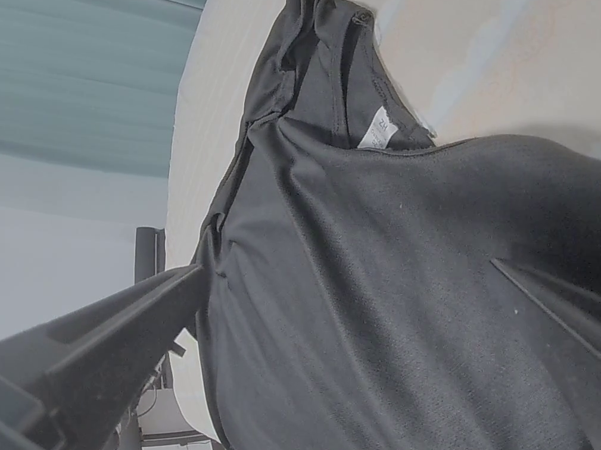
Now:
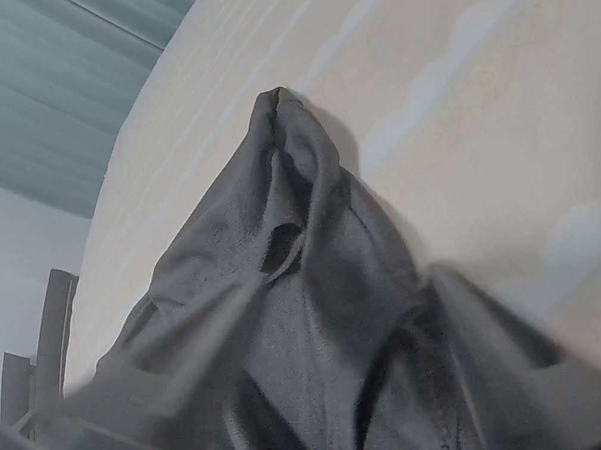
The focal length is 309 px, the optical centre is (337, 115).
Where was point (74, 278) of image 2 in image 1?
[159, 228]
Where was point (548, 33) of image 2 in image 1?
out of view
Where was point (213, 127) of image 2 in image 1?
[263, 23]
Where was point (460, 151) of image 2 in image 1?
out of view
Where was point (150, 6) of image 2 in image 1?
out of view
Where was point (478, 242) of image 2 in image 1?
out of view
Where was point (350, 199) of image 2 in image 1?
[335, 7]
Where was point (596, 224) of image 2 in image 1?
out of view
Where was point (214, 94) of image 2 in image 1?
[259, 6]
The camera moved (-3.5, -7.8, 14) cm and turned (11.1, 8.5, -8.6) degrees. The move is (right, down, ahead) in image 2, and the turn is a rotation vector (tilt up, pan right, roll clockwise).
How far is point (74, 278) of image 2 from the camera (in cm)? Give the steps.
Same point in image 1: (159, 228)
Lens distortion: too large to triangulate
Depth by eye ≈ 158.8 cm
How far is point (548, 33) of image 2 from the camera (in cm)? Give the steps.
Same point in image 1: out of view, so can't triangulate
Depth by eye ≈ 9.0 cm
